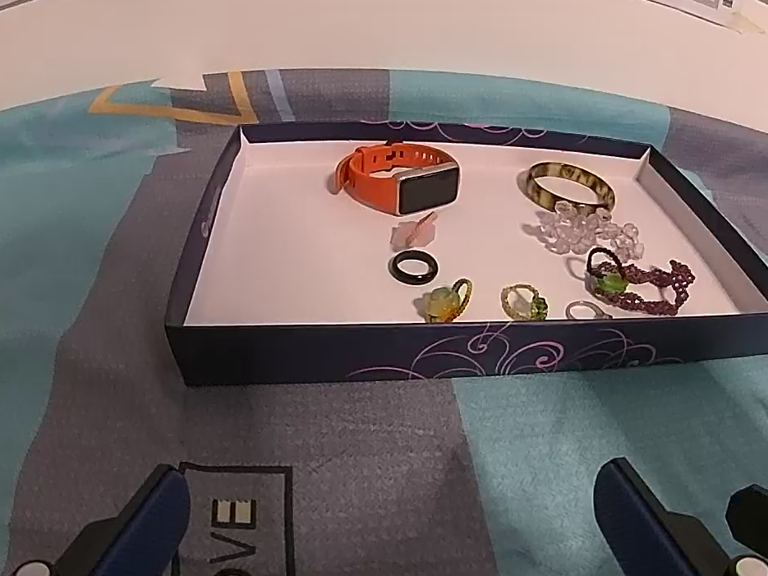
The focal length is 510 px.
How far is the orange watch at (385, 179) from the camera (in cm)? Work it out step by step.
True size ≈ 7.1 cm
Edges: (334, 179), (458, 179)
Size in pixels = 458 - 334 = 124 px
Depth = focal length · true size / size in pixels = 510 · 7.1 / 124 = 29.2 cm
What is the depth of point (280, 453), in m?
0.168
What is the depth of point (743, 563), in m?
0.061
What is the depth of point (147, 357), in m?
0.191
